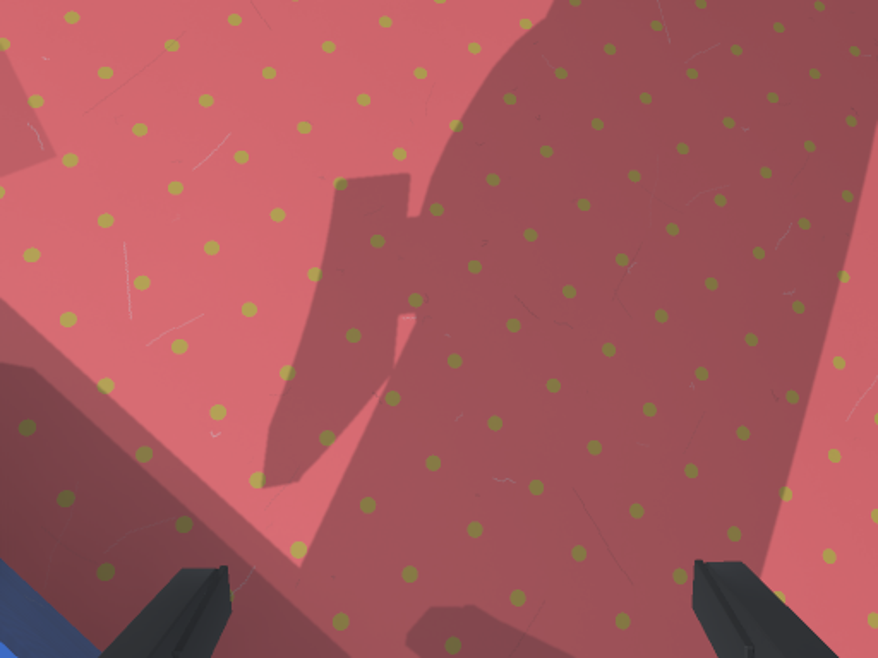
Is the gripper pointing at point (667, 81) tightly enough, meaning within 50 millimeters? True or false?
False
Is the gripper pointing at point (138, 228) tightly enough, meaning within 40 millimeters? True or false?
False
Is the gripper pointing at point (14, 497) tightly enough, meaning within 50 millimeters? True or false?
False
